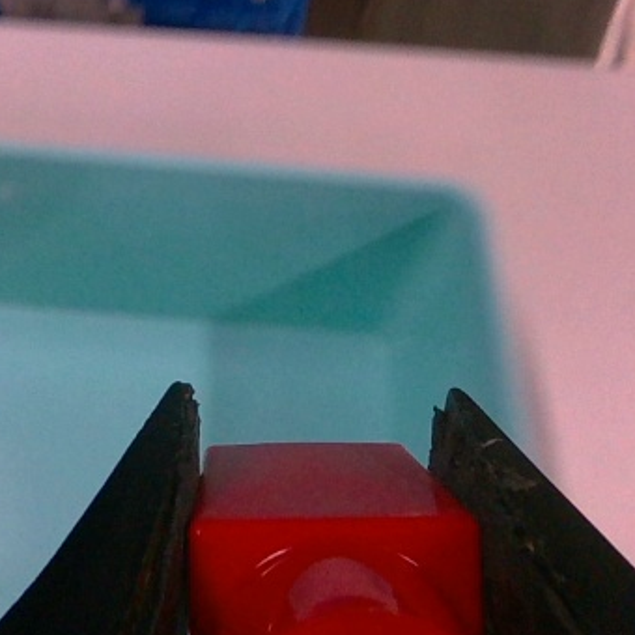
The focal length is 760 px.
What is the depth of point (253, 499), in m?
0.083
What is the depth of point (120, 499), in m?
0.076
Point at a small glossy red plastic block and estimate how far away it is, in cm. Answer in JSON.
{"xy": [327, 544], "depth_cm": 7.7}
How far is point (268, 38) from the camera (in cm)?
49.1
